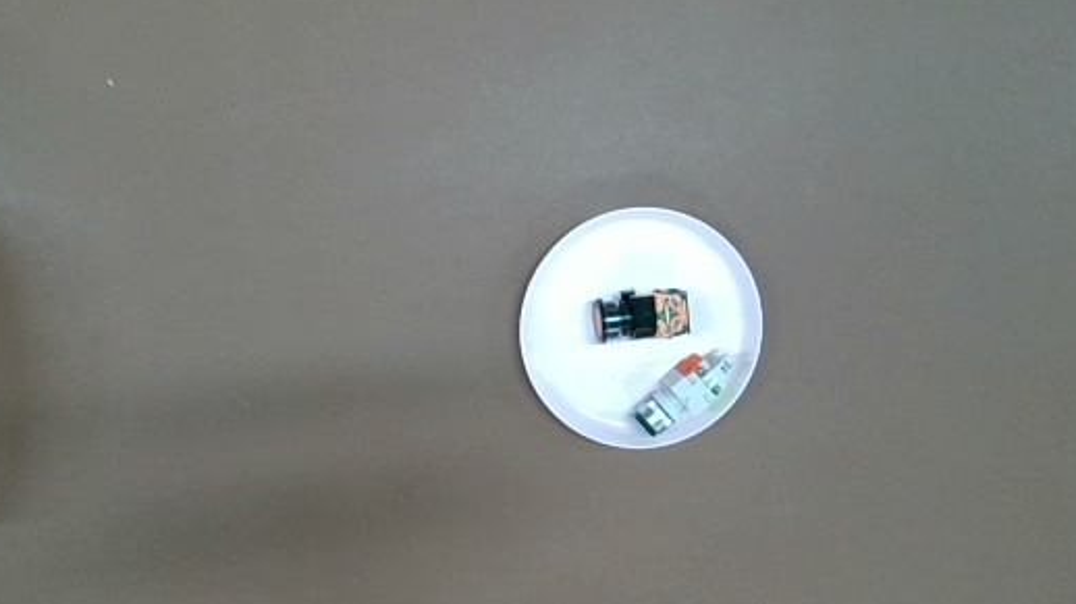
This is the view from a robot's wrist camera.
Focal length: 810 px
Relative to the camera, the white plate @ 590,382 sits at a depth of 63.1 cm.
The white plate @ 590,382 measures 18.6 cm across.
